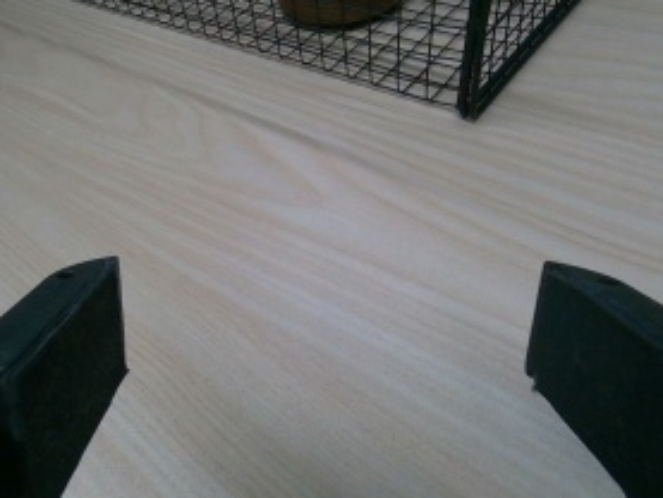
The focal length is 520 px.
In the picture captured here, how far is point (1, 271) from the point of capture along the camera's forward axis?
181 millimetres

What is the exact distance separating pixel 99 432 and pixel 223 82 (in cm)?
17.2

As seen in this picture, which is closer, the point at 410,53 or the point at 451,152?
the point at 451,152

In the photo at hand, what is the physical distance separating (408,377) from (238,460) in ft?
0.166

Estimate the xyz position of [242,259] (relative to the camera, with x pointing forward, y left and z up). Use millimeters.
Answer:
(177, 31, -4)

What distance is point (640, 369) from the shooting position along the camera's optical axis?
0.073 m

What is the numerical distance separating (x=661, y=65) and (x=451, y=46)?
84mm

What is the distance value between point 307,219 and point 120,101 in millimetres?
129

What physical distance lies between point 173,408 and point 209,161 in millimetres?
106

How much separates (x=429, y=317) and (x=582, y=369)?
7.2 cm

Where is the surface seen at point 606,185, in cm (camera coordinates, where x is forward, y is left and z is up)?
(18.6, -9.2, 2.1)

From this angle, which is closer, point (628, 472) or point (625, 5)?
point (628, 472)

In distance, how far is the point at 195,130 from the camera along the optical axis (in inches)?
8.91

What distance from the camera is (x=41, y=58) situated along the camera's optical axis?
0.285 metres

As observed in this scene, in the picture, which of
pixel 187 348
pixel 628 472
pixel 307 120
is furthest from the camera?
pixel 307 120

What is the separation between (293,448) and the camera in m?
0.135

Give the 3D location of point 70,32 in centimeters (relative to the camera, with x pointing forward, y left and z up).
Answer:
(30.3, 16.1, 13.4)

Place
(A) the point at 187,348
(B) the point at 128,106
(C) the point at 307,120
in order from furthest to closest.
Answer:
(B) the point at 128,106
(C) the point at 307,120
(A) the point at 187,348

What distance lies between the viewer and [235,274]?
17.3 centimetres

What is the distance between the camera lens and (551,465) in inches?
5.08

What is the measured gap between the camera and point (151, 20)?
11.83 inches

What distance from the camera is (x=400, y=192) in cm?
19.1
